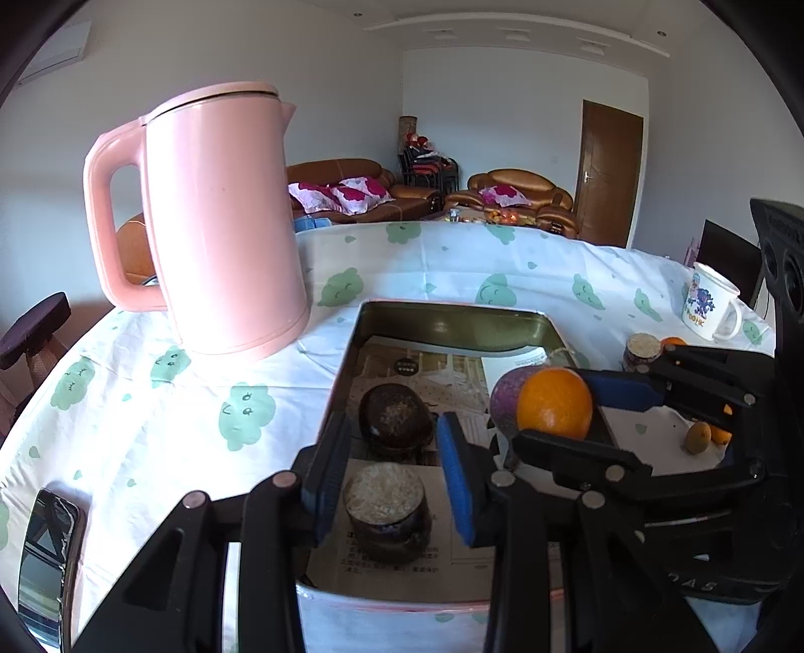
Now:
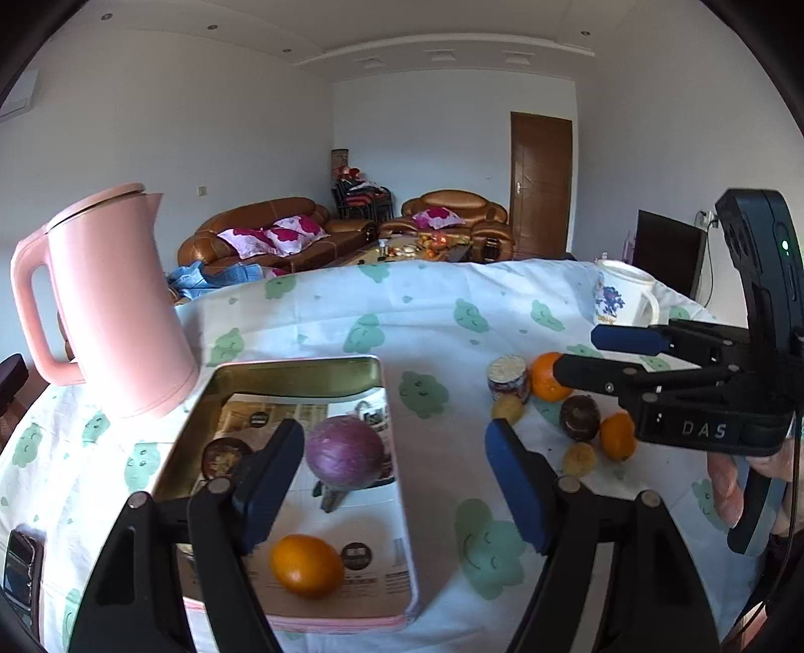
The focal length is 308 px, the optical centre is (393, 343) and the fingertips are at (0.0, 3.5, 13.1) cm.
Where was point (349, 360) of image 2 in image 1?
[515, 313]
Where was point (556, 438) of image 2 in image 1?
[676, 417]
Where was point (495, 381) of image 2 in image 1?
[636, 355]
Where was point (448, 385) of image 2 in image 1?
[586, 353]
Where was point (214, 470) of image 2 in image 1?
[385, 424]
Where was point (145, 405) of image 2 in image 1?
[248, 341]
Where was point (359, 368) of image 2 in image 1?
[518, 323]
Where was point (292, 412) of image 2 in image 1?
[444, 361]
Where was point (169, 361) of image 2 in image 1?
[285, 292]
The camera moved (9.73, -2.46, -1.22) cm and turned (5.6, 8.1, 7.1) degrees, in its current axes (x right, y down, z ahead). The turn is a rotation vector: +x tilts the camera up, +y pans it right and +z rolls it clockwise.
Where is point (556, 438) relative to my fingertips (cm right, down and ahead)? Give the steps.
Match in image 1: (676, 417)
Lens distortion: too large to triangulate
Estimated depth ≈ 22.0 cm
Right of the camera ≈ 13.4 cm
Down from the camera ≈ 7.8 cm
Offset = (right, down, depth) - fingertips = (13.4, 7.8, 22.0) - (0.0, 3.5, 13.1) = (13.4, 4.3, 8.9) cm
Between the fingers? no
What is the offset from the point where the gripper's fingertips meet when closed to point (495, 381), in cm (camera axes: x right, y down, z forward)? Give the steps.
Match in image 1: (636, 355)
Lens distortion: too large to triangulate
Estimated depth ≈ 24.7 cm
Right of the camera ≈ 8.5 cm
Down from the camera ≈ 3.2 cm
Offset = (right, down, depth) - fingertips = (8.5, 3.2, 24.7) - (0.0, 3.5, 13.1) = (8.5, -0.3, 11.6) cm
Between the fingers? no
